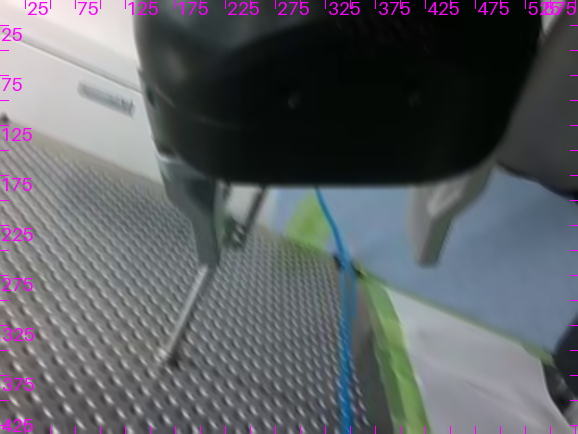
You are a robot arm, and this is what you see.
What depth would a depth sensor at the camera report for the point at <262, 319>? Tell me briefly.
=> Estimated at 53.9 cm.
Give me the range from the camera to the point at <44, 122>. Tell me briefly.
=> I'd say 117.5 cm.
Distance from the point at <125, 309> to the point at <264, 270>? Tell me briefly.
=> 23.0 cm or so.
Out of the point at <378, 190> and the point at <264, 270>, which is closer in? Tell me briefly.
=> Going with the point at <264, 270>.
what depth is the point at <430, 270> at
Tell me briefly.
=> Depth: 101.3 cm.
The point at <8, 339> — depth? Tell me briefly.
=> The depth is 35.8 cm.
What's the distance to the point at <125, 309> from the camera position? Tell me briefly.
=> Close to 44.9 cm.
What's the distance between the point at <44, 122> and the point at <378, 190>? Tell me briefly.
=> Just about 72.9 cm.
